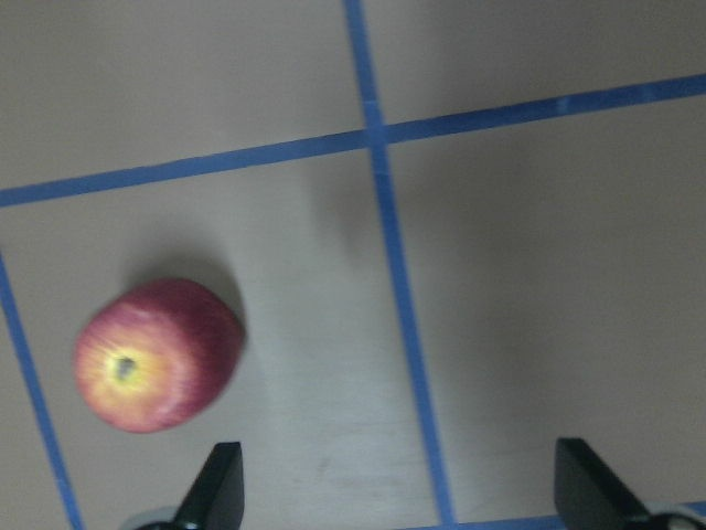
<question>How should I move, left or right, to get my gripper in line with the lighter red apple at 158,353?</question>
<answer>Left.</answer>
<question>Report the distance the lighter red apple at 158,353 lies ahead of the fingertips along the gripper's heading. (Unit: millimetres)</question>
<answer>88 millimetres.</answer>
